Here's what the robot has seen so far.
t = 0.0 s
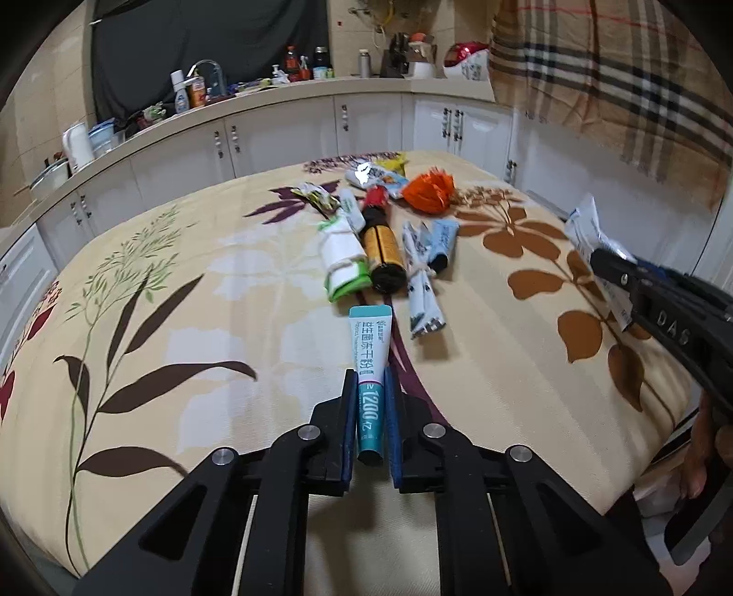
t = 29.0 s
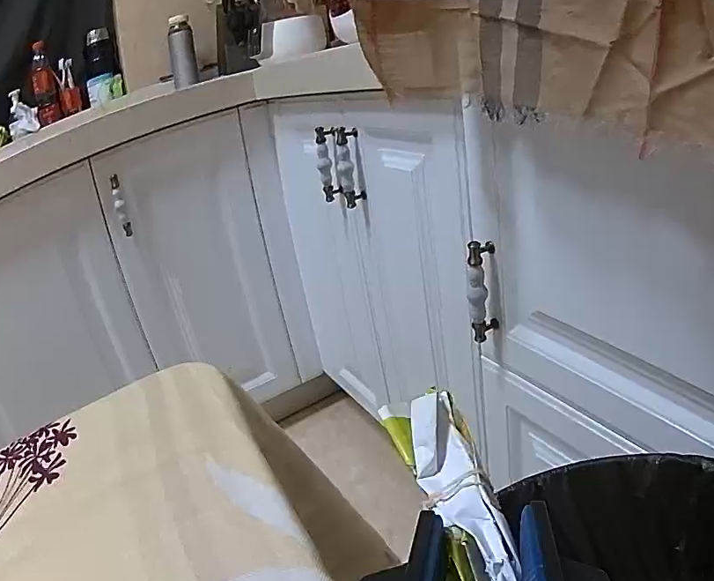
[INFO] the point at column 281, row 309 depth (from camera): 117 centimetres.
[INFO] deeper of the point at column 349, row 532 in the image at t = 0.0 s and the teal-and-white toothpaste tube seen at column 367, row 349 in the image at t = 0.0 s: The teal-and-white toothpaste tube seen at column 367, row 349 in the image at t = 0.0 s.
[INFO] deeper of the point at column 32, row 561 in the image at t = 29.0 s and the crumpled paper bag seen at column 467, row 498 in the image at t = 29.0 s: The point at column 32, row 561 in the image at t = 29.0 s.
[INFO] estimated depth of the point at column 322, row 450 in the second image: 115 centimetres.
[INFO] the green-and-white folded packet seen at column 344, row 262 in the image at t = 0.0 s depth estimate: 17 centimetres.
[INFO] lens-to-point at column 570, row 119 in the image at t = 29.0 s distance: 34 centimetres.
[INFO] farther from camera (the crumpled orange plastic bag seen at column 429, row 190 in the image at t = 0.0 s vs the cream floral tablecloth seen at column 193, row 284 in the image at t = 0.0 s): The crumpled orange plastic bag.
